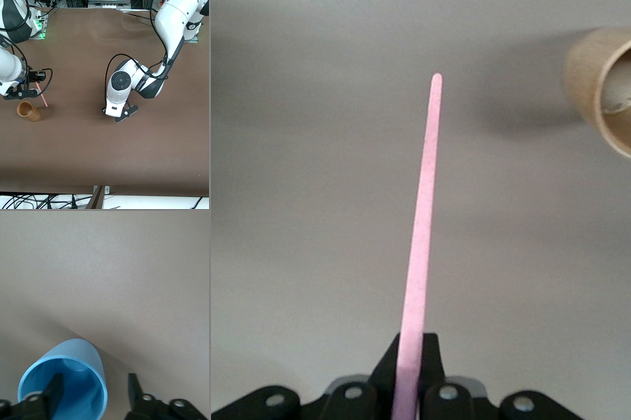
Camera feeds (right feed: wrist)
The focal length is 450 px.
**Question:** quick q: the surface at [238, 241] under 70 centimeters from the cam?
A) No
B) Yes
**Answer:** B)

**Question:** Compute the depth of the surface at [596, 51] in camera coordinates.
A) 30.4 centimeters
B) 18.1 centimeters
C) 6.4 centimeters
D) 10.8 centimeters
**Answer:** A)

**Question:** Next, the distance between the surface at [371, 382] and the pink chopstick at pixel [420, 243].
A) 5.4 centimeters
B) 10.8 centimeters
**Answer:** A)

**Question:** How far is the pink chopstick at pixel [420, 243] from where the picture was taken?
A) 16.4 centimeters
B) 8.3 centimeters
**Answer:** A)

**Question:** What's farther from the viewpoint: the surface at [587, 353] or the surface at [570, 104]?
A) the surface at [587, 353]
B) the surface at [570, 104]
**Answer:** A)

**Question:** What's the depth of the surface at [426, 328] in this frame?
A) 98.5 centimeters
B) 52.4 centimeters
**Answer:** B)

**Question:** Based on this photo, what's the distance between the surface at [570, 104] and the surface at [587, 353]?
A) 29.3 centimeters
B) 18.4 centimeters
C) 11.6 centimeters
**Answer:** A)

